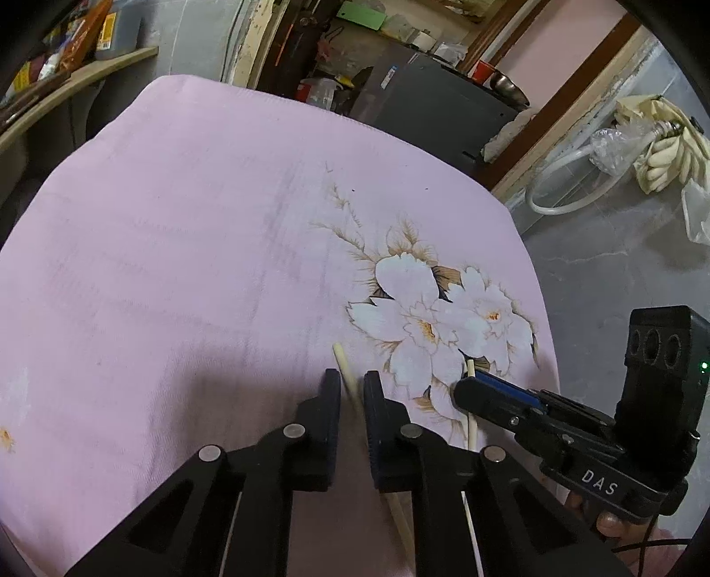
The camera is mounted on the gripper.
Input: distance camera the dark cabinet at column 435, row 107
Output: about 69.6 cm
Input: Please determine how far apart the white hose at column 553, row 211 and the dark cabinet at column 435, row 107 are.
Output: about 52.6 cm
Input: If you stretched a string from the spot at column 509, row 266 straight to the spot at column 374, row 124, how long would it be?
Output: about 79.2 cm
Input: Can you tell how far the spot at column 395, row 454 is from the camera?
Output: about 7.2 cm
Input: What depth does the camera see the white hose at column 553, row 211 at?
Output: about 49.2 cm
